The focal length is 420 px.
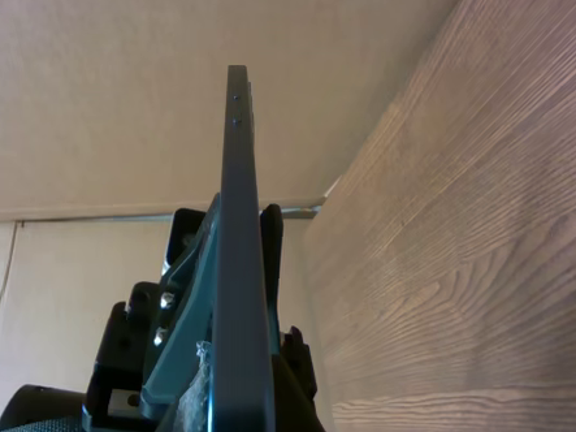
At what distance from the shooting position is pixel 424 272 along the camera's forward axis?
21.43 inches

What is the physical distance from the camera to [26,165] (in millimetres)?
683

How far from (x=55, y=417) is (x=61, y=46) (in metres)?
0.404

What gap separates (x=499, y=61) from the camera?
0.413m

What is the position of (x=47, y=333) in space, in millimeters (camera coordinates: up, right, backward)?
(-240, -489, -816)

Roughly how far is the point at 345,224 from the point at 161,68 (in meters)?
0.424

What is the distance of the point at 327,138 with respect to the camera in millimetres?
695

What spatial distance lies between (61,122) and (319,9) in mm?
392

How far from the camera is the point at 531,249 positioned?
0.387m

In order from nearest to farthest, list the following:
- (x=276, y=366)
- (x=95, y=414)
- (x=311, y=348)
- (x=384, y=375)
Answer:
(x=276, y=366), (x=95, y=414), (x=384, y=375), (x=311, y=348)

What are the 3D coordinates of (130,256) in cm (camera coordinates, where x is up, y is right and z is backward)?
(-9.2, -35.3, -92.0)

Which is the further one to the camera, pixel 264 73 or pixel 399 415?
pixel 399 415

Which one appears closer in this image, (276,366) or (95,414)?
(276,366)

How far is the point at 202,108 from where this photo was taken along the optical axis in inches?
23.04

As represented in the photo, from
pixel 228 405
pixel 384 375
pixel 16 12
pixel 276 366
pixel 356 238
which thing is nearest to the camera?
pixel 228 405

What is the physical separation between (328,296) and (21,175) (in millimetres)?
623

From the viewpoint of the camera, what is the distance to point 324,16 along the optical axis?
45.4 centimetres

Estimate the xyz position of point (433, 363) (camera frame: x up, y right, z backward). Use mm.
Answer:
(-182, 178, -530)

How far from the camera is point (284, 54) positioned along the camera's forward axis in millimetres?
499

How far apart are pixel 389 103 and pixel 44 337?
30.77 inches

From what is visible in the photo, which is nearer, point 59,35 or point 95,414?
point 95,414

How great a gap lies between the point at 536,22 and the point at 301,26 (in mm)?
219

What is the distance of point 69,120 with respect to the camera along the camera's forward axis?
0.582 meters
